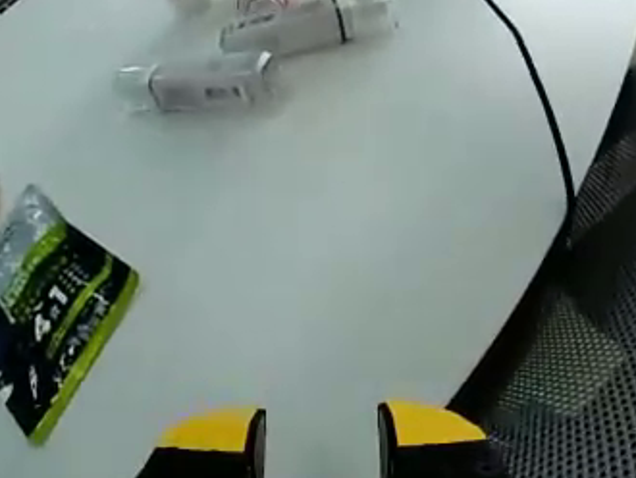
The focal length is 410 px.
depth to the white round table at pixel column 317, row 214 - 19.3 centimeters
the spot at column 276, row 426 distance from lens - 14.9 centimeters
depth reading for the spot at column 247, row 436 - 9.1 centimeters
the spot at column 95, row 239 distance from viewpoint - 21.3 centimeters
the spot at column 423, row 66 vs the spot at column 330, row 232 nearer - the spot at column 330, row 232
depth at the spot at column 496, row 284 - 15.9 centimeters
